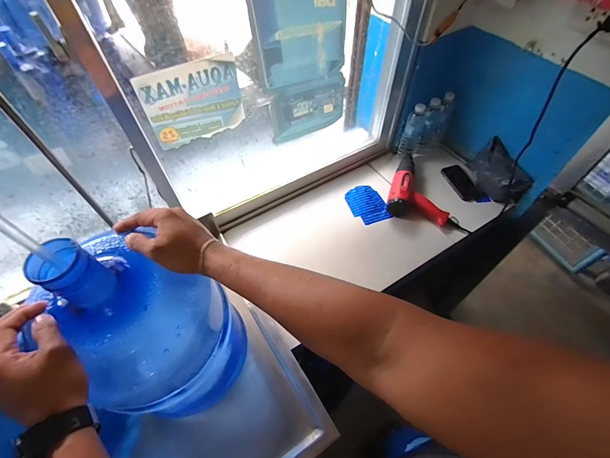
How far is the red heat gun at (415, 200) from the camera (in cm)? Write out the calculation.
Edges: (405, 153), (467, 233)
Actual size across the line of sight ~ 33.3 cm
Size in pixels = sqrt((467 - 405)**2 + (233 - 153)**2) = 101 px
Focal length ~ 310 px
Depth = focal length * actual size / size in pixels = 310 * 33.3 / 101 = 102.2 cm
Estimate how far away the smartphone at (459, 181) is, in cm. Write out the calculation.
Edges: (449, 166), (477, 201)
Actual size across the line of sight ~ 15.4 cm
Size in pixels = sqrt((477 - 449)**2 + (201 - 166)**2) = 45 px
Depth = focal length * actual size / size in pixels = 310 * 15.4 / 45 = 106.1 cm
